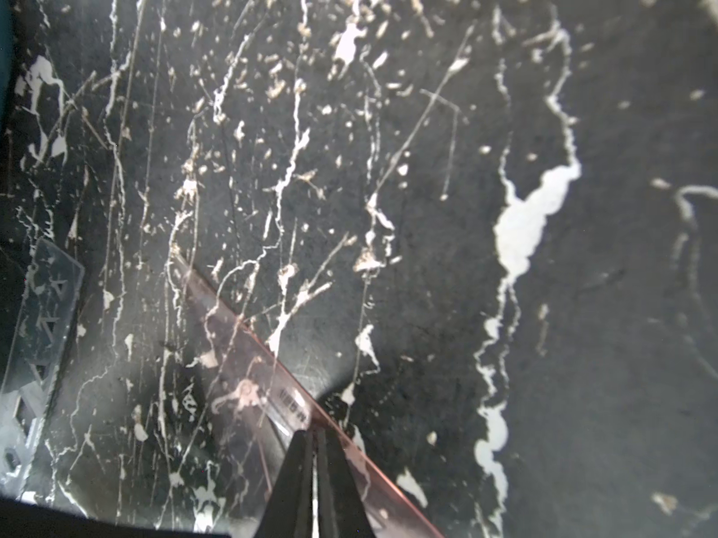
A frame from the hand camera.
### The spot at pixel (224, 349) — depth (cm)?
Approximately 10.5 cm

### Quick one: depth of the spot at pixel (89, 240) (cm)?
Approximately 11.4 cm

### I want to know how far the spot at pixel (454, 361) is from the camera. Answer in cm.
Approximately 8.8 cm

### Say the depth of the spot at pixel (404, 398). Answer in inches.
Approximately 3.6 in

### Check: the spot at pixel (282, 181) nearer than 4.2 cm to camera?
No

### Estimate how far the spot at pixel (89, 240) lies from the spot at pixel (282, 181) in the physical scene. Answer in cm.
Approximately 9.4 cm

